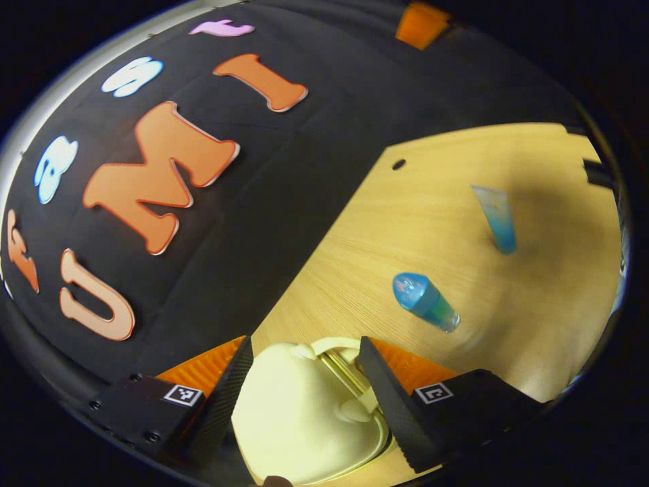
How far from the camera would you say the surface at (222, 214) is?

From the lens, the surface at (222, 214) is about 53.9 cm away.

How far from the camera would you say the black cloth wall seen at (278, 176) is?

From the lens, the black cloth wall seen at (278, 176) is about 57.8 cm away.

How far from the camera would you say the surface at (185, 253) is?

From the lens, the surface at (185, 253) is about 50.3 cm away.

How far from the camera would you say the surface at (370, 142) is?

From the lens, the surface at (370, 142) is about 70.5 cm away.

